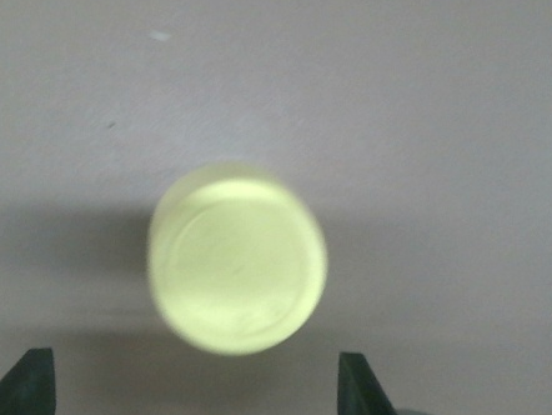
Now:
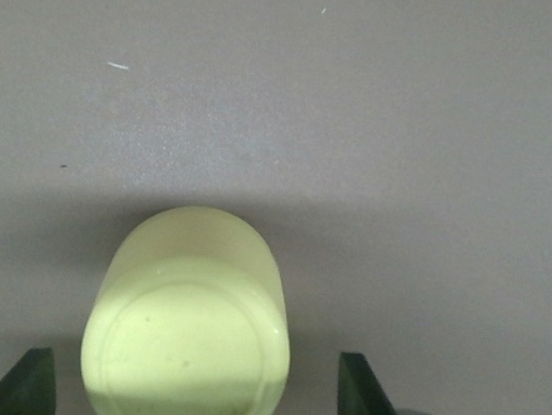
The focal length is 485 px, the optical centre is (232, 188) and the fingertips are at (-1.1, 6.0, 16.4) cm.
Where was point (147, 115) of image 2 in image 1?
[186, 80]
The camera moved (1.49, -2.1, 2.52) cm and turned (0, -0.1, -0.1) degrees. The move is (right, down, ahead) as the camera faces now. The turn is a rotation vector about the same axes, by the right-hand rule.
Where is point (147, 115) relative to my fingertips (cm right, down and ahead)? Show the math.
Match in image 1: (186, 80)
Lens distortion: small
Without the rotation = (186, 80) rotated by (0, 0.1, 0.1) degrees = (187, 80)
Disparity in x = 187 − 147 = 40 px
Pixels from centre = 187 − 232 = -45 px
Depth = (focal length × move right − pixels from centre × move ahead) / disparity = (485 × 1.49 − (-45) × 2.52) / 40 = (722.65 − (-113.4)) / 40 = 836.05 / 40 = 20.9 cm
Right of the camera = (x − centre x) × depth / focal length = (147 − 232) × 20.9 / 485 = -3.7 cm
Down from the camera = (y − centre y) × depth / focal length = (115 − 188) × 20.9 / 485 = -3.1 cm
From the fingertips = (right, down, depth) − fingertips = (-3.7, -3.1, 20.9) − (-1.1, 6.0, 16.4) = (-2.6, -9.1, 4.5) cm
Would the fingertips close on that exact spot? no
